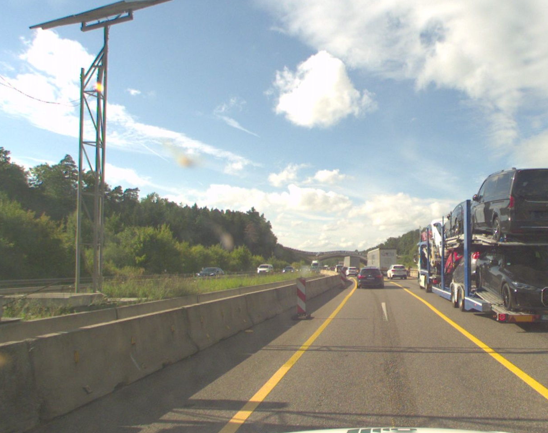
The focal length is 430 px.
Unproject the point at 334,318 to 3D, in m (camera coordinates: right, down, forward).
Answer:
(1.80, 2.93, 12.49)

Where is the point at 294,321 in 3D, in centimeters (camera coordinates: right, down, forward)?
(67, 303, 1267)

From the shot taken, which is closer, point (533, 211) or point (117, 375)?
point (117, 375)

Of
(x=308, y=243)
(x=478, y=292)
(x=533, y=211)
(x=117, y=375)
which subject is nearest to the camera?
(x=117, y=375)

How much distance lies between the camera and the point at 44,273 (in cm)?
3791

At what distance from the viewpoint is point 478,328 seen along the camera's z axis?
9.23 m

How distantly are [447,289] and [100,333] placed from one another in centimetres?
1327

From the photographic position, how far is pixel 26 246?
37245 mm

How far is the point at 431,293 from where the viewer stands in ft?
70.7

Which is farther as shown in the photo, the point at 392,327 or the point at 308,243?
the point at 308,243

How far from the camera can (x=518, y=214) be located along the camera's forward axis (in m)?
9.05

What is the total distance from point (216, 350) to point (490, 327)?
6.22 meters

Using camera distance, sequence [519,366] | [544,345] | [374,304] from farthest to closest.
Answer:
[374,304] > [544,345] > [519,366]

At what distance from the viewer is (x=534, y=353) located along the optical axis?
6400mm

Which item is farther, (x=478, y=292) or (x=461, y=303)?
(x=461, y=303)

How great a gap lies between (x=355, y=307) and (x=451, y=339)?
7519 mm

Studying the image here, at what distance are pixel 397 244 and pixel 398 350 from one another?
5520 cm

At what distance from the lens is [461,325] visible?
32.2 feet

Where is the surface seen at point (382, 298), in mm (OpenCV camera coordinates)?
(5024, 3704, 19323)

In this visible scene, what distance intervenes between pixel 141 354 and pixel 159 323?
914 mm

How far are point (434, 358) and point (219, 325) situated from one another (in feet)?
15.5

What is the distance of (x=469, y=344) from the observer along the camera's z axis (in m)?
7.39

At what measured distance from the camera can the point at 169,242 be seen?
57343 mm
